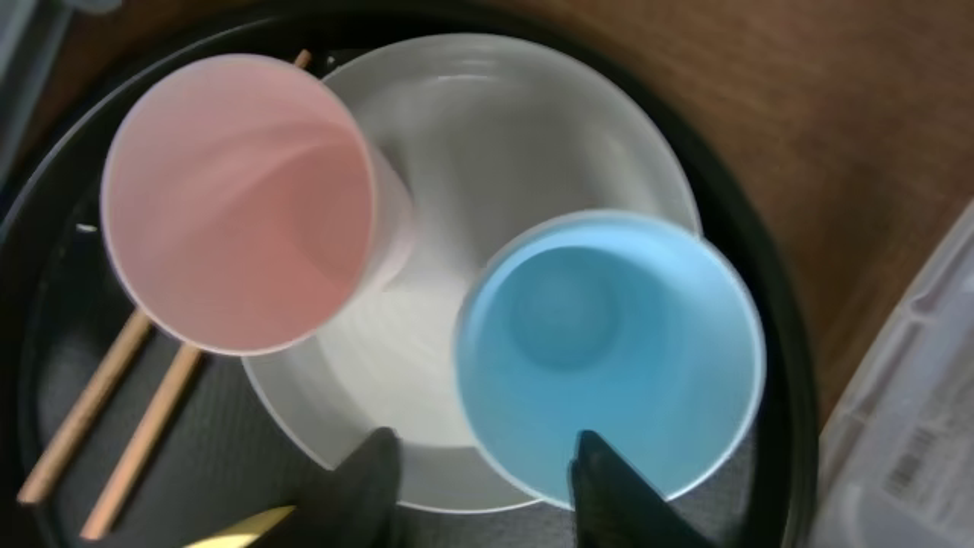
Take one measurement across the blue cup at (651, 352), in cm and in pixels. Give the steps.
Real span ≈ 7.4 cm
Edges: (458, 370), (762, 343)
Span in pixels = √((762 - 458)² + (370 - 343)²) = 305 px
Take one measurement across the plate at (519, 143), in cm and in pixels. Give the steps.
Real span ≈ 18.8 cm
Edges: (320, 463), (572, 59)
Span in pixels = √((572 - 320)² + (463 - 59)²) = 476 px
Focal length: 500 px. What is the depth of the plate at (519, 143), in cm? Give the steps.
Depth = focal length × real span / span in pixels = 500 × 18.8 / 476 = 19.7 cm
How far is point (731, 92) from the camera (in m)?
0.206
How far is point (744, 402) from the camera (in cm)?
12.0
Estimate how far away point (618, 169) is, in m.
0.199
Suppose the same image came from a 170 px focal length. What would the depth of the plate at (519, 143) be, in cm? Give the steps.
Depth = focal length × real span / span in pixels = 170 × 18.8 / 476 = 6.7 cm
